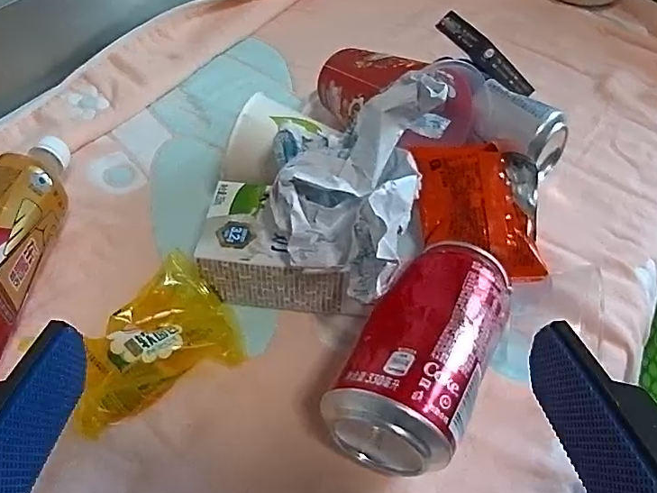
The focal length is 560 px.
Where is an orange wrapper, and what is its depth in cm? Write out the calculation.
Position in the image: (467, 200)
Edges: (424, 233), (514, 199)
Span in pixels = √((514 - 424)² + (233 - 199)²) = 96 px
Real span ≈ 6.1 cm
Depth = focal length × real span / span in pixels = 560 × 6.1 / 96 = 35.6 cm
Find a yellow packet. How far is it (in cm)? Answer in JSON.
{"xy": [177, 326], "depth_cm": 26.2}
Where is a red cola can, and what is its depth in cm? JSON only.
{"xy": [396, 407], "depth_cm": 20.7}
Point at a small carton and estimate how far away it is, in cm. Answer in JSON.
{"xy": [241, 257], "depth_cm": 29.6}
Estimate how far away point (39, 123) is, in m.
0.435
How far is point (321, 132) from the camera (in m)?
0.353
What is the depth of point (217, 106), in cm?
48.1
